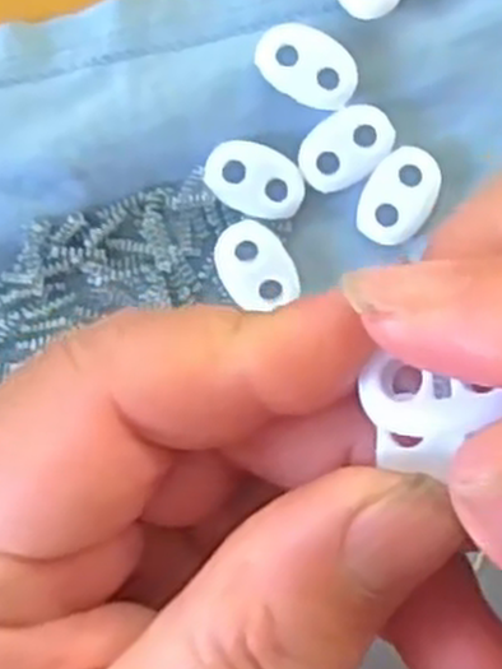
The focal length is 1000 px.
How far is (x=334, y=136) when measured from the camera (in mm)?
217

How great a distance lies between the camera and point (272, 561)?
0.413 ft

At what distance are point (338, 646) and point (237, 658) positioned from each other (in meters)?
0.01

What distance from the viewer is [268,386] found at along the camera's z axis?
0.13 meters

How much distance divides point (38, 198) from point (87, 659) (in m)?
0.12

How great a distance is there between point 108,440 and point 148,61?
0.389ft

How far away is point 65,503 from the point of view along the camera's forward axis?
0.412ft

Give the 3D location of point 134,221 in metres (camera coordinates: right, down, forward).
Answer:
(-0.026, -0.025, 0.225)

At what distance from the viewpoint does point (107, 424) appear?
0.410 feet

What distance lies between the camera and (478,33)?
0.21m

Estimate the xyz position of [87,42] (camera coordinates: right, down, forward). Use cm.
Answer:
(-3.7, -6.5, 22.3)

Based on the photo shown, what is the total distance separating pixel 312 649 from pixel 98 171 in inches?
4.87

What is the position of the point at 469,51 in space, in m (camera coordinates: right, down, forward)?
(0.048, -0.063, 0.214)

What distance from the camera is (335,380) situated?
0.13m

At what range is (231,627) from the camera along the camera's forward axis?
0.412ft

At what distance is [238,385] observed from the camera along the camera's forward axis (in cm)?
12.5

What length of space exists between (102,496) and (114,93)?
0.12m

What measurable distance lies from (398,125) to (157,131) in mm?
53
